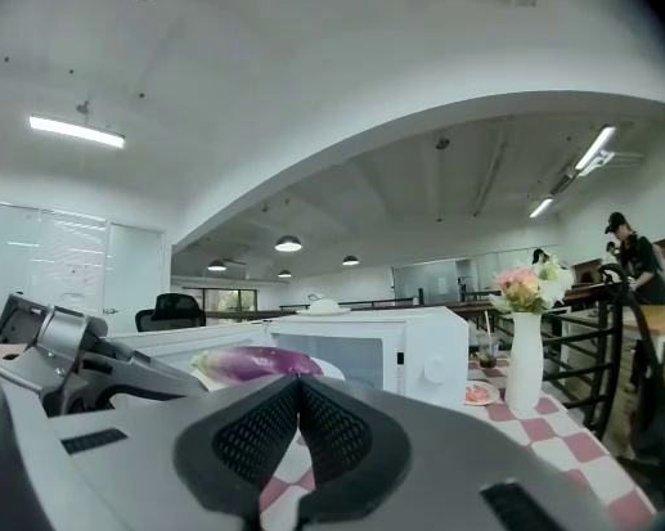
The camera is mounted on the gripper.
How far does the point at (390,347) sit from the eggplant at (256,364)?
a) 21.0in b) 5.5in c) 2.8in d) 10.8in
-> d)
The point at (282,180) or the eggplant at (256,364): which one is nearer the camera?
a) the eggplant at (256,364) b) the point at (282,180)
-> a)
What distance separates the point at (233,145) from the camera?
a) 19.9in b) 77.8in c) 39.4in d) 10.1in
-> b)
